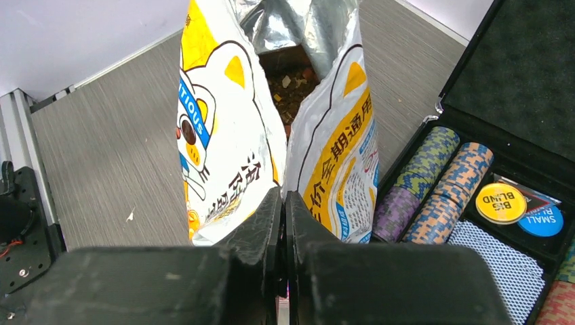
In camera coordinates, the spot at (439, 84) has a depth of forty-seven centimetres.
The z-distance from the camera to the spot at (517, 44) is thirty-three centimetres.
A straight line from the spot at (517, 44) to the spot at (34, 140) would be seventy-six centimetres long.
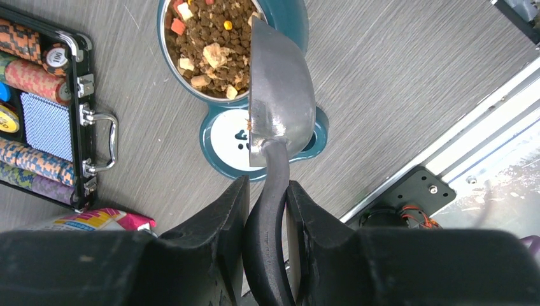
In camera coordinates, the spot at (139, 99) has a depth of thirty-nine centimetres.
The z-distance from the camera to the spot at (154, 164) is forty-four centimetres.
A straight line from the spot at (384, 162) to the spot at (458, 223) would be fifteen centimetres long.
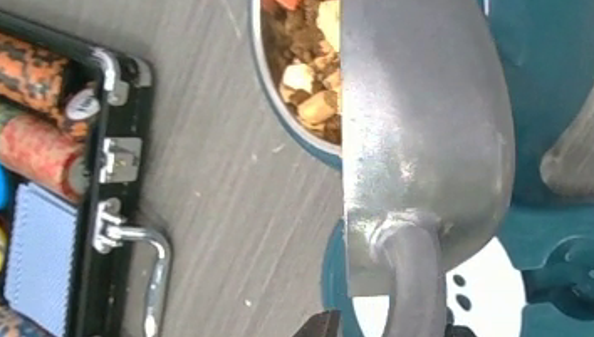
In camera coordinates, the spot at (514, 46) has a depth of twenty-six centimetres.
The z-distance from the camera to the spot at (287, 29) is thirty-five centimetres.
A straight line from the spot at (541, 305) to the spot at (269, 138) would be nineteen centimetres long.
